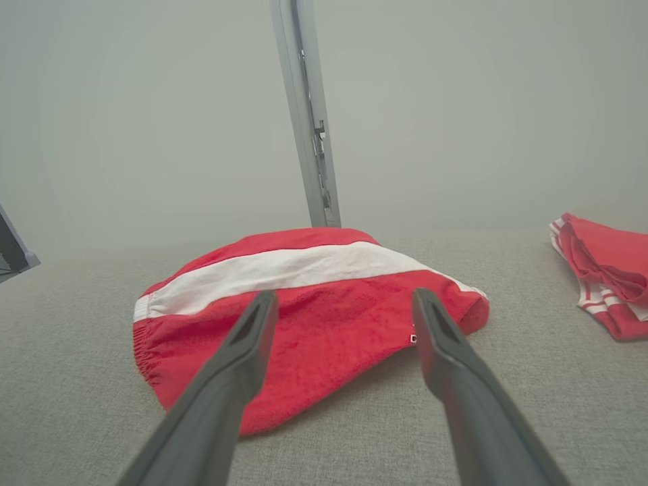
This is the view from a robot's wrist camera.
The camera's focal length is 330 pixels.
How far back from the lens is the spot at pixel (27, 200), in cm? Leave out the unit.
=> 98.2
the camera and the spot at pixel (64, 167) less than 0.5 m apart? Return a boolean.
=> False
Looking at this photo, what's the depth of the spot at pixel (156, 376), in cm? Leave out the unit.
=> 22.4
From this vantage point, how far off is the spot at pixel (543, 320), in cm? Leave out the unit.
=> 25.1
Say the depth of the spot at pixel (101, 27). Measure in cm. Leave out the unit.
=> 72.9
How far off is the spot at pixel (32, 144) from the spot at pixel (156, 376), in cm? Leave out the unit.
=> 99.4
